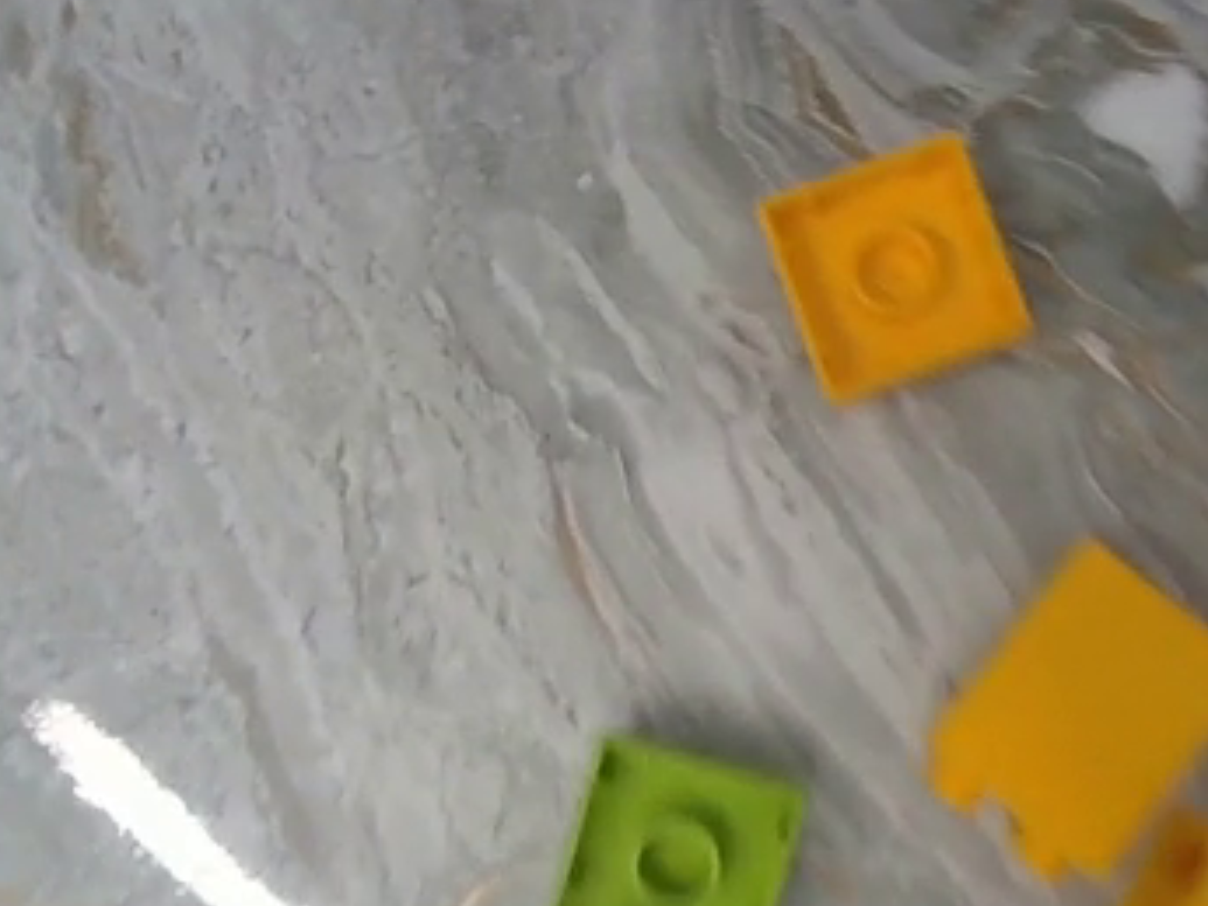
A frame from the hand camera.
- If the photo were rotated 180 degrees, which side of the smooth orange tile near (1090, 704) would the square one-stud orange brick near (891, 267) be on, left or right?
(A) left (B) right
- B
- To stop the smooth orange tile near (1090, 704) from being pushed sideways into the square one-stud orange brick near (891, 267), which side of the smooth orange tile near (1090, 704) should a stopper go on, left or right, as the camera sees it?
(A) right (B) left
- B
